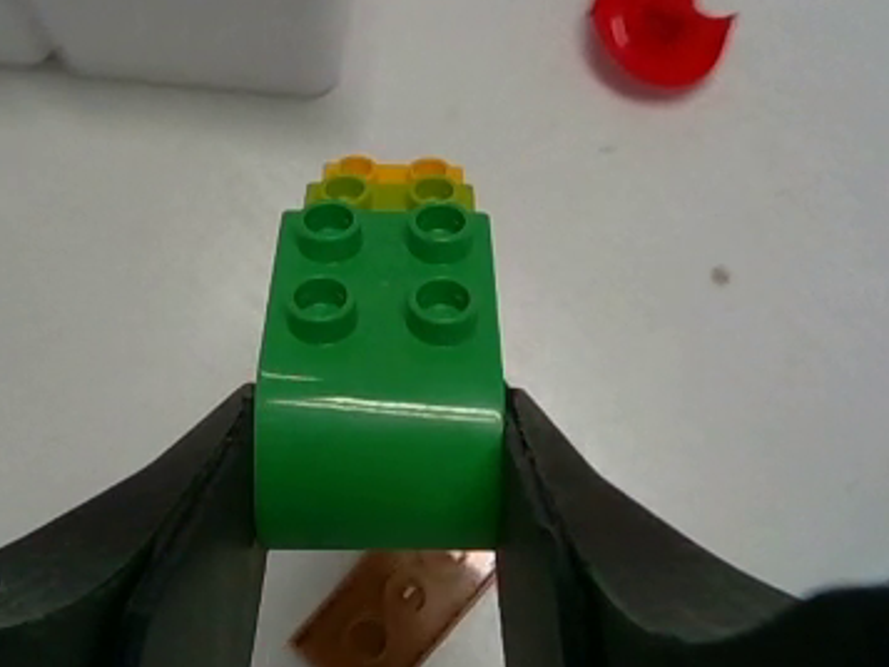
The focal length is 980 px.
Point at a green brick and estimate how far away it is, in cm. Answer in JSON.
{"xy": [379, 399], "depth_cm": 12.5}
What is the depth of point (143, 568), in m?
0.082
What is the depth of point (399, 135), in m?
0.323
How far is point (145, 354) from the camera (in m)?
0.299
